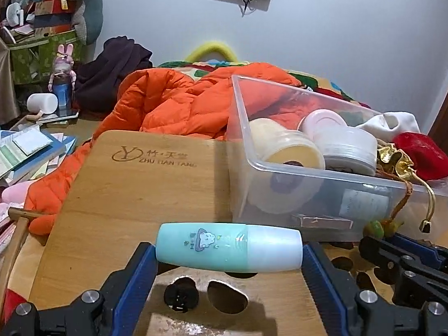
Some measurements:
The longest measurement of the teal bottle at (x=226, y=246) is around 64 millimeters.
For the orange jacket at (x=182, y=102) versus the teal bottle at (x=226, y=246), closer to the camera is the teal bottle.
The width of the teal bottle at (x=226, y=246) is 21 millimeters.
